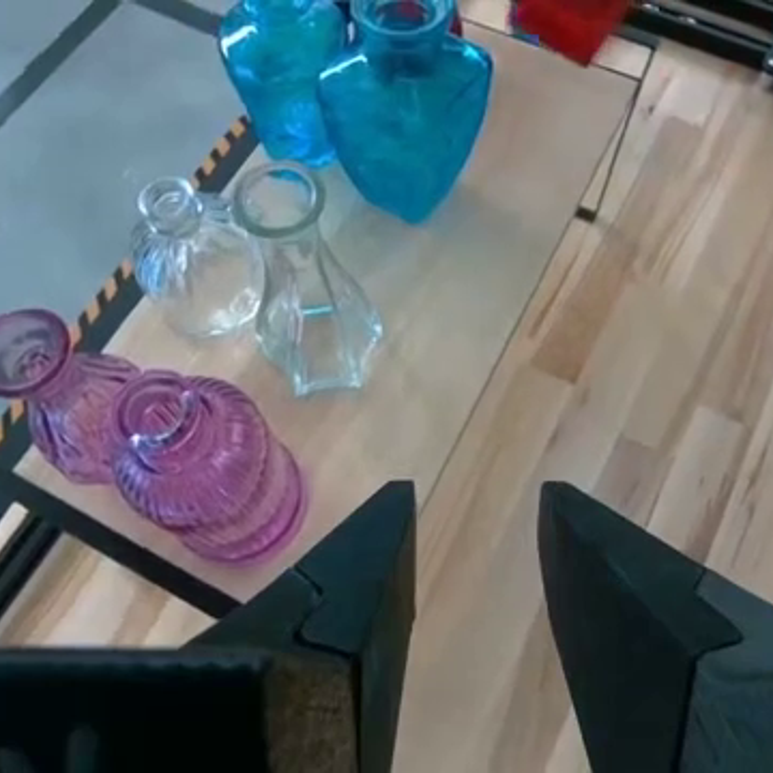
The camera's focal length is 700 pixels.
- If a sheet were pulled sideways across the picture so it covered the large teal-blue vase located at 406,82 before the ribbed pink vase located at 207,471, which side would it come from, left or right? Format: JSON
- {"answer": "right"}
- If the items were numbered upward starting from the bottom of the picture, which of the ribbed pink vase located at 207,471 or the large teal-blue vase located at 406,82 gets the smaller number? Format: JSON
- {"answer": "the ribbed pink vase"}
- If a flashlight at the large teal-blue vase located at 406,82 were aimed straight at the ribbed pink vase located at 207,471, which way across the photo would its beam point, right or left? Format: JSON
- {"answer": "left"}
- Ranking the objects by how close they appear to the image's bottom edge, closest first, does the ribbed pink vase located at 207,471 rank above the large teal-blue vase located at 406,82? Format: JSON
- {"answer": "yes"}
